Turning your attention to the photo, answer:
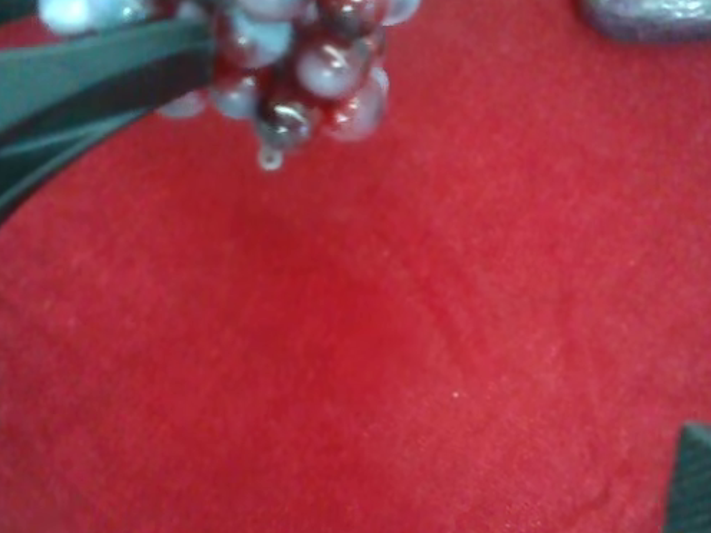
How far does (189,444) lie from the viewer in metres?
0.483

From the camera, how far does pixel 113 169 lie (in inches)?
20.22

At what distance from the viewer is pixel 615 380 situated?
44.7 centimetres

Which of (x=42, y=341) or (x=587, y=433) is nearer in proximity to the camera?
(x=587, y=433)

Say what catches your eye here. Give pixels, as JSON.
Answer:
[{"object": "grapes", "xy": [288, 39]}]

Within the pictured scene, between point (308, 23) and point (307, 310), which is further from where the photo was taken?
point (307, 310)

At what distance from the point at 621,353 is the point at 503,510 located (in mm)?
101

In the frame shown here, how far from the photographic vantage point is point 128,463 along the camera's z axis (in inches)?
19.19

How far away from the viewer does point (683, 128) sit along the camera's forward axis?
18.11 inches

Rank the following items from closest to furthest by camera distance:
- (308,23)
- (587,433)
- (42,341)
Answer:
(308,23), (587,433), (42,341)

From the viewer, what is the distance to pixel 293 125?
230mm

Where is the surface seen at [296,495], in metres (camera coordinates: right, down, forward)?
(-0.032, 0.123, 0.468)

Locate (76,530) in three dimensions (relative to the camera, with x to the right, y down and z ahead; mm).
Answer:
(-155, 147, 488)

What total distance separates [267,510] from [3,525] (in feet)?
0.504

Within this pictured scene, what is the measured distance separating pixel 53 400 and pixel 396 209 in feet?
0.728

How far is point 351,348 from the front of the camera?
0.474 metres

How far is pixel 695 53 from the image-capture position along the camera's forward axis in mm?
465

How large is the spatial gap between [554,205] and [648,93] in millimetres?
75
